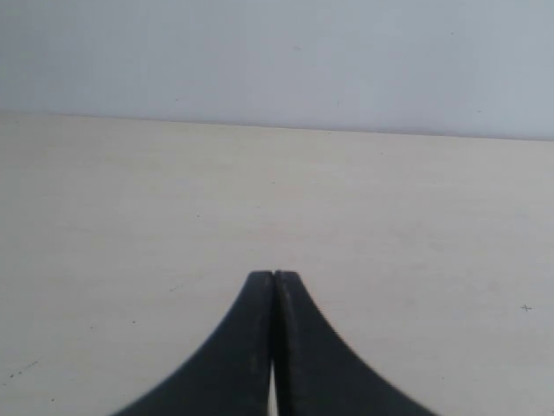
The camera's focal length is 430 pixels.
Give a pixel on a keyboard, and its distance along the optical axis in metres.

Not visible.

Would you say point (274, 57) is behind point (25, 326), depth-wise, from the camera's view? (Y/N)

Y.

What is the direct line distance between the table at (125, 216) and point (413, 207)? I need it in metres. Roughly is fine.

0.33 m.

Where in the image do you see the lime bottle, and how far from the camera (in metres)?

Lime bottle not visible.

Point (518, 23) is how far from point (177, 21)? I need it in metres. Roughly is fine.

0.50 m.

